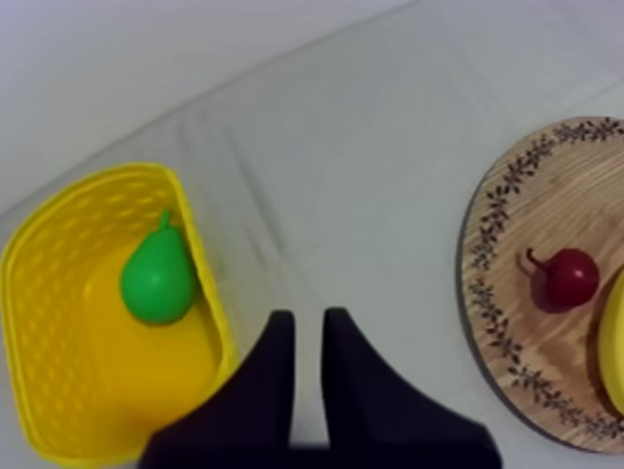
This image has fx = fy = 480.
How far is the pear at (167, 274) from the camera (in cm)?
41.1
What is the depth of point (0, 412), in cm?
44.9
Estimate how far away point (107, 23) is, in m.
0.411
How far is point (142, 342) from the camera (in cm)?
43.4
